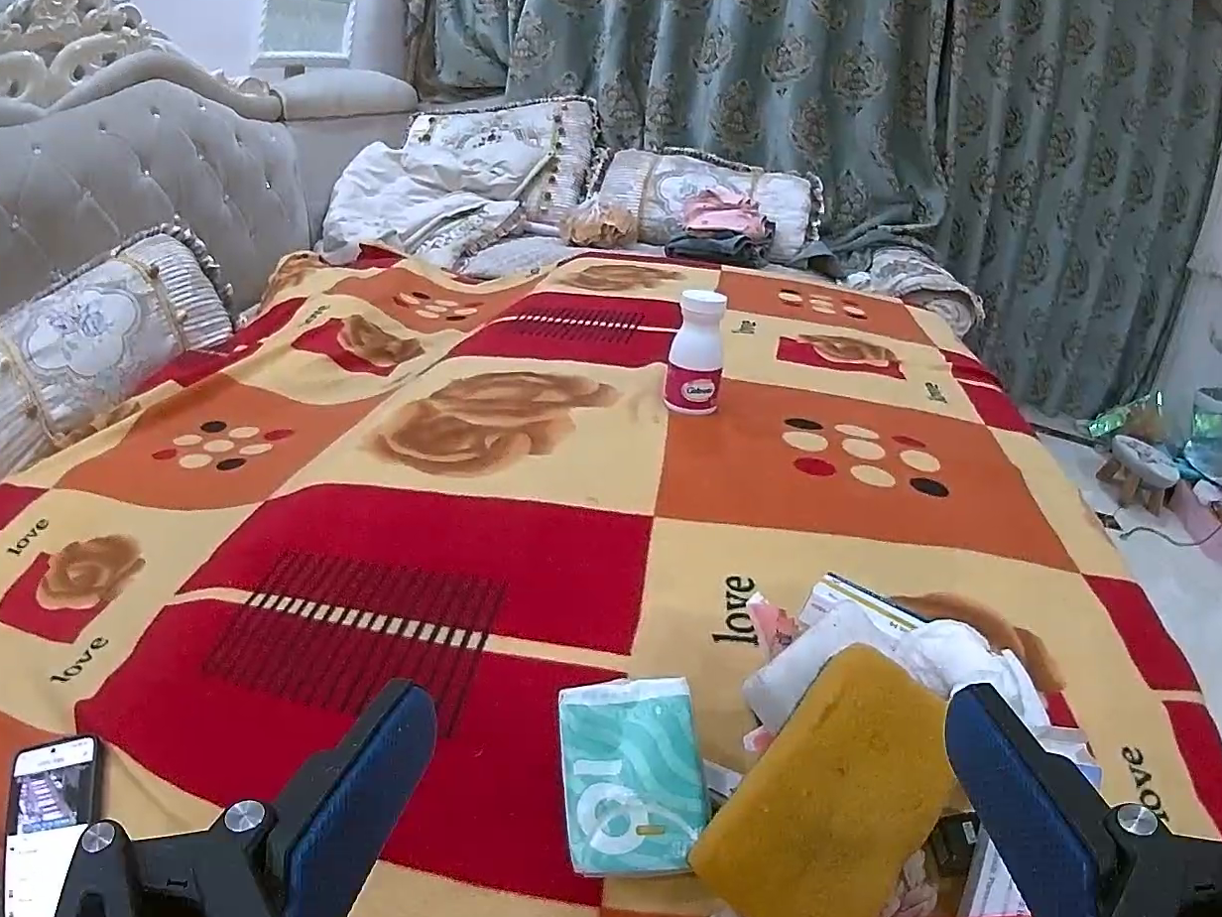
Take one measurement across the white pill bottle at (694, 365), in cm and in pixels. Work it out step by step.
True span ≈ 10.9 cm
Endpoints: (688, 413), (704, 290)
Span in pixels = √((704 − 688)² + (413 − 290)²) = 124 px
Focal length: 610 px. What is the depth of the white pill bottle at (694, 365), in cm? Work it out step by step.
Distance from the camera = focal length × true span / span in pixels = 610 × 10.9 / 124 = 53.6 cm
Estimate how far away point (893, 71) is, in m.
1.450
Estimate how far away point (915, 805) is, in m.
0.175
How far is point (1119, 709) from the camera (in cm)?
30.2
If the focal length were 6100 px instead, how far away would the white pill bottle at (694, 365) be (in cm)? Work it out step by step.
Distance from the camera = focal length × true span / span in pixels = 6100 × 10.9 / 124 = 536.2 cm
